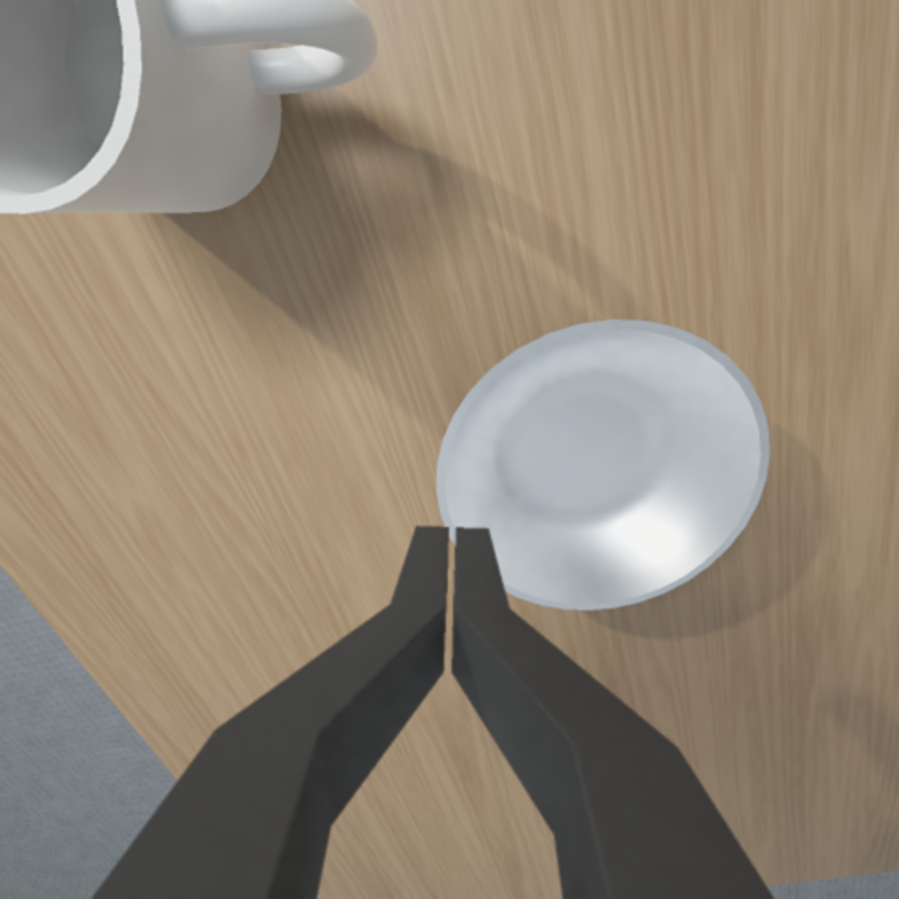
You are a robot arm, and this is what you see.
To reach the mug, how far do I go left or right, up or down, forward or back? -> It's 0.058 metres left, 0.079 metres up and 0.045 metres forward.
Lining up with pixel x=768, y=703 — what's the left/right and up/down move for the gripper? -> Move 0.165 metres right and 0.176 metres down to align with pixel x=768, y=703.
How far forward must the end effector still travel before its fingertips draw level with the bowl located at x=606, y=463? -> 0.109 metres forward.
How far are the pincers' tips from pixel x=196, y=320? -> Roughly 0.149 metres.
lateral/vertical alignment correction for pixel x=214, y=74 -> Shift 0.056 metres left and 0.086 metres up.
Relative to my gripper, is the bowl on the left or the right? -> Confirmed: right.
